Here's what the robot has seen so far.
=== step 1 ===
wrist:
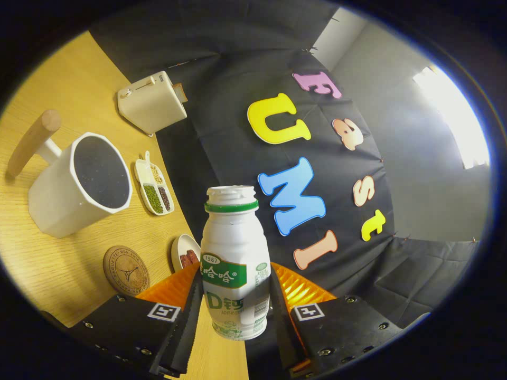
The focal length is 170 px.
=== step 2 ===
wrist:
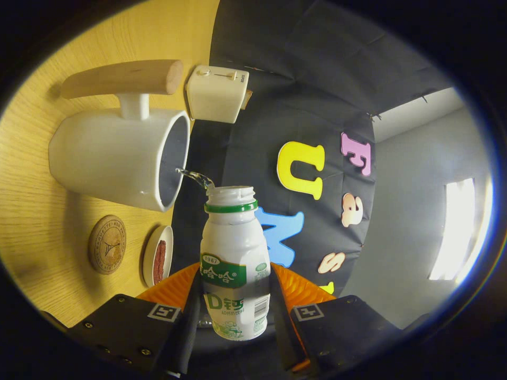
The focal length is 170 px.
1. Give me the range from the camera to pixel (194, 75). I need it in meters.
~0.338 metres
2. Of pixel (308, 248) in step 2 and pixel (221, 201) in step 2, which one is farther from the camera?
pixel (308, 248) in step 2
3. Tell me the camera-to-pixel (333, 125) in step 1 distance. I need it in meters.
~0.802 metres
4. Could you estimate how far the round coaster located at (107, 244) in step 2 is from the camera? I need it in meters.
~0.123 metres
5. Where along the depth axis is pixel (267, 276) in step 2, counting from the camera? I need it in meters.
~0.114 metres
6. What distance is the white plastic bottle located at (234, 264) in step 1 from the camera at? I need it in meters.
~0.098 metres
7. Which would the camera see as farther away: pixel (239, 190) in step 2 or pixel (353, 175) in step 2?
pixel (353, 175) in step 2
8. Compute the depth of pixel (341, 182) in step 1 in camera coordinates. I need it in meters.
~0.801 metres
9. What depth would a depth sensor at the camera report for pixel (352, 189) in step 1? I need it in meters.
~0.812 metres
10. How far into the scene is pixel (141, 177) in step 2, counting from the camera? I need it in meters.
~0.061 metres
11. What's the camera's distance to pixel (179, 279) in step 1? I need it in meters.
~0.101 metres
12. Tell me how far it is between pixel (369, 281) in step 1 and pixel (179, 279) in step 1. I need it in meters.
~1.109 metres
